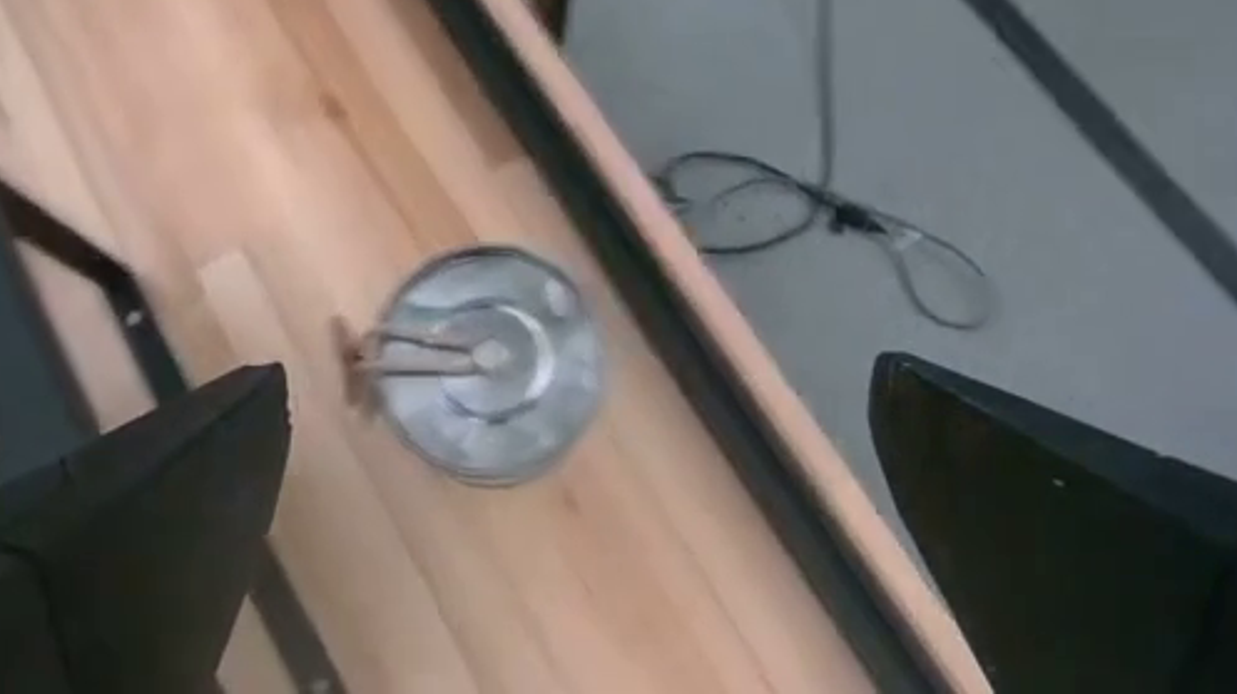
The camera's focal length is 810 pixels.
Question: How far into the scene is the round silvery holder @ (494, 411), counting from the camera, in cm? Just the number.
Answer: 26.6

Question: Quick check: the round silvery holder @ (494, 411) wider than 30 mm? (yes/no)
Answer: Yes.

